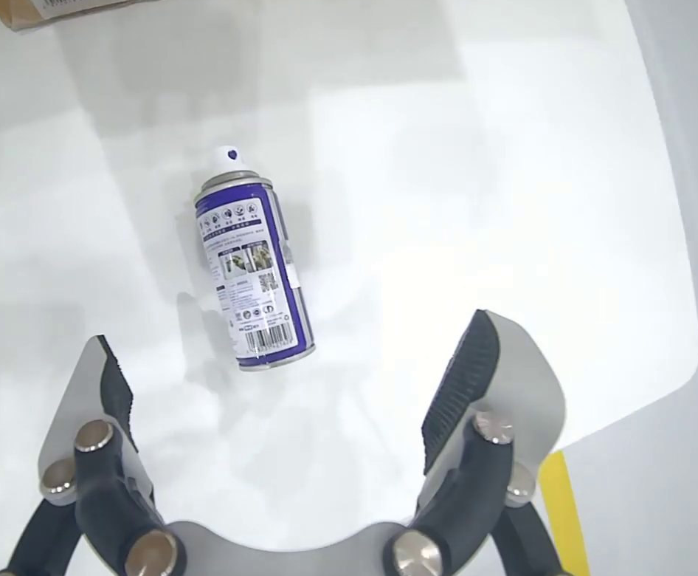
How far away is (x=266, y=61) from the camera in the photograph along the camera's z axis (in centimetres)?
20.9

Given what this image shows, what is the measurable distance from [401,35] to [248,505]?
0.315m

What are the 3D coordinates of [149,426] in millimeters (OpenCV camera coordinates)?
(-118, 84, 194)

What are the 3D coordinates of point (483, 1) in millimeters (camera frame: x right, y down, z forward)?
(92, -194, 248)

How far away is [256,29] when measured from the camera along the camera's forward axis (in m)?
0.207

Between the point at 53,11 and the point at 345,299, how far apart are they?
23.2 cm

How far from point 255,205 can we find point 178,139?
0.077 meters

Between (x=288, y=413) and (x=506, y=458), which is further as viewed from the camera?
(x=288, y=413)

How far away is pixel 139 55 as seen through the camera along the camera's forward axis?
0.621 feet

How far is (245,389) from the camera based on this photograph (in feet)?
0.688

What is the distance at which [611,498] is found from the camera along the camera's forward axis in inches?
43.65

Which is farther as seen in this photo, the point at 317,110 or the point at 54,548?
the point at 317,110

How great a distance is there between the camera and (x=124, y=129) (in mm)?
188

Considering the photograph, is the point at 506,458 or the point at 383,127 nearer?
the point at 506,458

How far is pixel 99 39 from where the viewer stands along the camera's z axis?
0.183 meters

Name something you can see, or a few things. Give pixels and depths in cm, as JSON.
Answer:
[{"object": "blue-and-white spray can", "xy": [253, 272], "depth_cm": 16.7}]

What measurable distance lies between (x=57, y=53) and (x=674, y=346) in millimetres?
477

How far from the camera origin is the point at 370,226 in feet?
0.751
